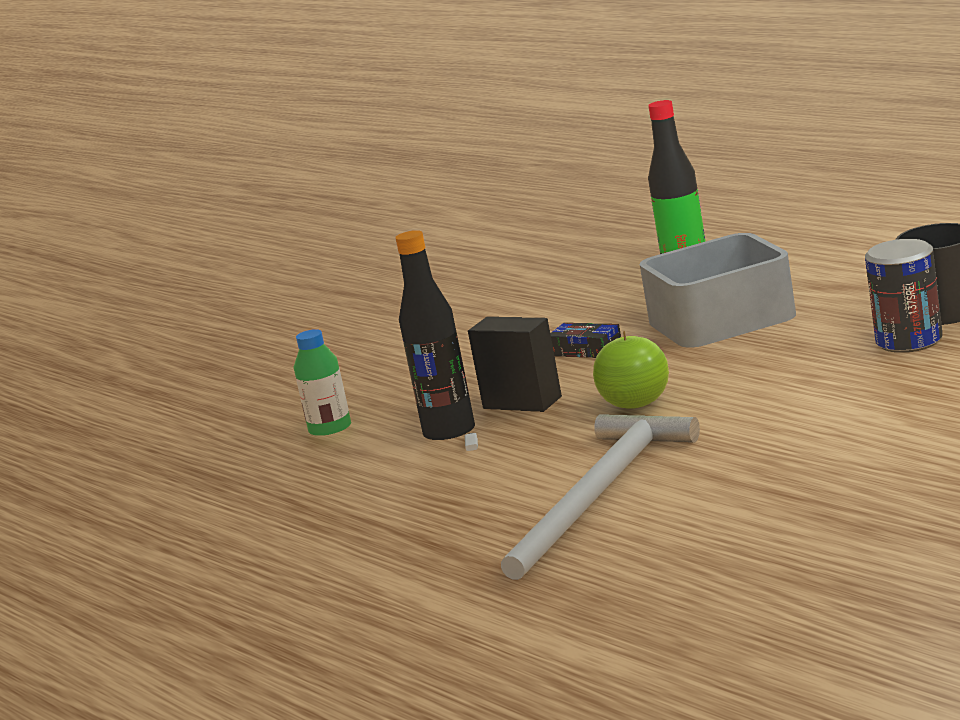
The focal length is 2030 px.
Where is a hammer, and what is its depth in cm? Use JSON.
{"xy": [597, 480], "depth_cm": 202.8}
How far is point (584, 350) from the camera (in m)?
2.41
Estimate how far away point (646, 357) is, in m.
2.20
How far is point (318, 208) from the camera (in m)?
3.28
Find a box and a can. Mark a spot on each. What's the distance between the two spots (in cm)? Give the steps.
Box: at (515, 363), depth ≈ 227.3 cm
Can: at (904, 295), depth ≈ 221.8 cm
Gap across the image ≈ 43.0 cm
Depth gap = 227.3 - 221.8 = 5.5 cm
Distance = √(gap across the image² + depth gap²) = √(43.0² + 5.5²) = 43.4 cm
